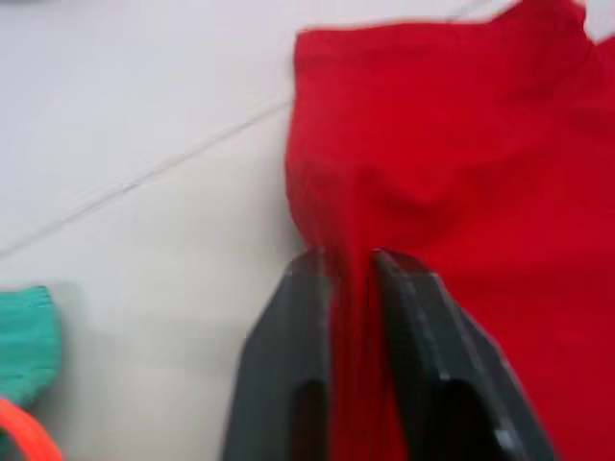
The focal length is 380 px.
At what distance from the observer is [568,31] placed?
17.6 centimetres

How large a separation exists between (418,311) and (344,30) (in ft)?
0.568

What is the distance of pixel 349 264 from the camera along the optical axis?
8.7 centimetres

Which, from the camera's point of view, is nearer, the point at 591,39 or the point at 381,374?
the point at 381,374

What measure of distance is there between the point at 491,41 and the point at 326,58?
8.4 cm

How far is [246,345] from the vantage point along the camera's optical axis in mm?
64

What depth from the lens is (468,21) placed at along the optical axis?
217 millimetres

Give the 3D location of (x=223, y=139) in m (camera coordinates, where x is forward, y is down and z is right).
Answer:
(0.184, -0.044, -0.041)

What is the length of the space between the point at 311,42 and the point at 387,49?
1.49 inches

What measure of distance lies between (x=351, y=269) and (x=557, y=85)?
15.3cm

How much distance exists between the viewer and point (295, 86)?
184 mm

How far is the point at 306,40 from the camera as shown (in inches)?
7.50

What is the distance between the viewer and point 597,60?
170mm

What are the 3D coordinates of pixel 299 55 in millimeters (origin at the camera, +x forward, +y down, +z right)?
(187, -87, -4)

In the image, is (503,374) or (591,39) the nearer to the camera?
(503,374)

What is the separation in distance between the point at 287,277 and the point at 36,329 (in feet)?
0.300

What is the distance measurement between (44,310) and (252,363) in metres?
0.095

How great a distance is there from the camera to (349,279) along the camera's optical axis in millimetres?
85

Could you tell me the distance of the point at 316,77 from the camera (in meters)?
0.179

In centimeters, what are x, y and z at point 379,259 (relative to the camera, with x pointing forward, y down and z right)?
(8.2, 0.6, 1.5)
